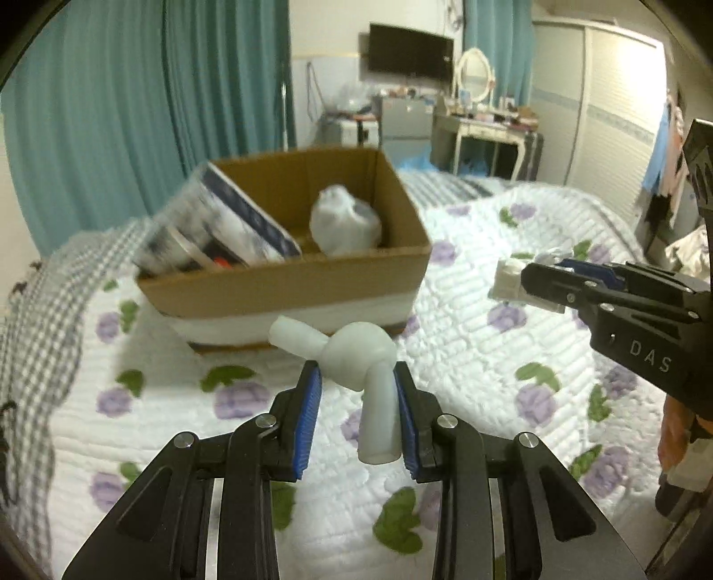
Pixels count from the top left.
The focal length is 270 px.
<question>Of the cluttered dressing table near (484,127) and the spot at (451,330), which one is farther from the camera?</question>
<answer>In this photo, of the spot at (451,330) and the cluttered dressing table near (484,127), the more distant one is the cluttered dressing table near (484,127).</answer>
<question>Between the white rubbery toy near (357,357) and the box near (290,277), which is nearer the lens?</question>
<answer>Comparing how far the box near (290,277) and the white rubbery toy near (357,357) are from the camera, the nearer is the white rubbery toy.</answer>
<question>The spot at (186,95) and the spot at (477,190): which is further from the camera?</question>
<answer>Of the spot at (186,95) and the spot at (477,190), the more remote from the camera is the spot at (186,95).</answer>
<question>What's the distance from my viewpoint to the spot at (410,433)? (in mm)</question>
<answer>The photo places the spot at (410,433) at a depth of 78 mm.</answer>
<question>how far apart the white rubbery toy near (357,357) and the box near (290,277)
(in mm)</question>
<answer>The distance separating the white rubbery toy near (357,357) and the box near (290,277) is roughly 78 mm.</answer>
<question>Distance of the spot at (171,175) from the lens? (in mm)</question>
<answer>From the viewpoint of this photo, the spot at (171,175) is 1406 mm away.</answer>
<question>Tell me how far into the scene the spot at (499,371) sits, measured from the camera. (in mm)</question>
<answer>The distance from the camera to the spot at (499,371) is 225 mm.</answer>
